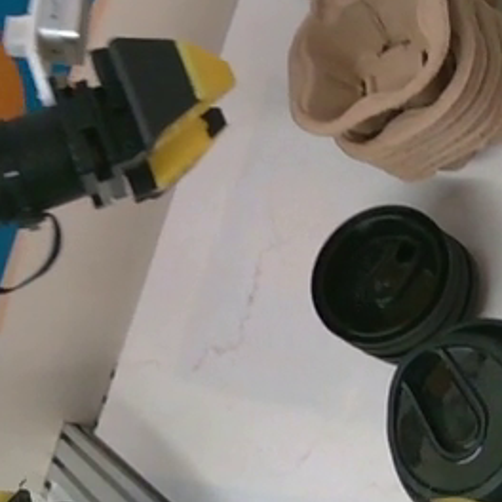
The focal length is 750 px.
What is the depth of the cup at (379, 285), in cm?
44.2
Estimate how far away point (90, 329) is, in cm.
88.2
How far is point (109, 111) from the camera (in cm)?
39.6
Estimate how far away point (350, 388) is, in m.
0.524
